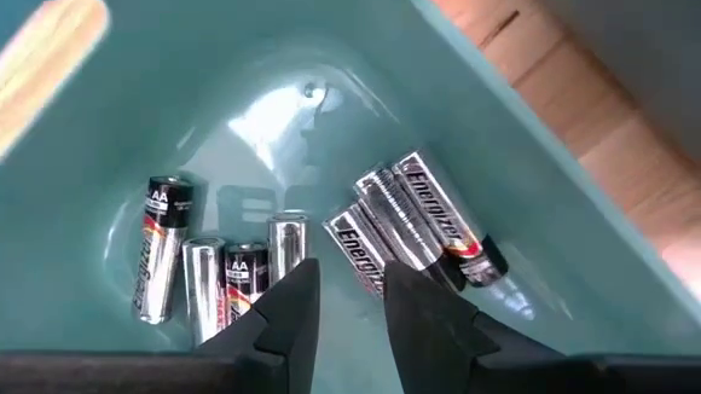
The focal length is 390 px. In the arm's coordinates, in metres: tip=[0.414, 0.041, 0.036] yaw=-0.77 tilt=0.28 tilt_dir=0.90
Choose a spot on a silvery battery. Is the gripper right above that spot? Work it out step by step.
Silvery battery: pixel (288, 238)
Going straight down, the gripper lands at: (351, 270)
Offset right in the picture: about -0.020 m
Offset up in the picture: about 0.010 m
Picture right, in the arm's axes = (cos(yaw), sin(yaw)) = (cos(-0.77), sin(-0.77)) = (0.718, -0.696)
Picture up, in the arm's axes = (-sin(yaw), cos(yaw)) = (0.696, 0.718)
Move = offset right * picture right + offset up * picture up = -0.020 * (0.718, -0.696) + 0.010 * (0.696, 0.718) = (-0.007, 0.021) m
Goal = tip + move = (0.414, 0.041) + (-0.007, 0.021) = (0.407, 0.062) m
Distance to move = sqrt((-0.007)^2 + 0.021^2) = 0.022 m
Lined up (within 0.02 m)? 0.022 >= 0.02, so no
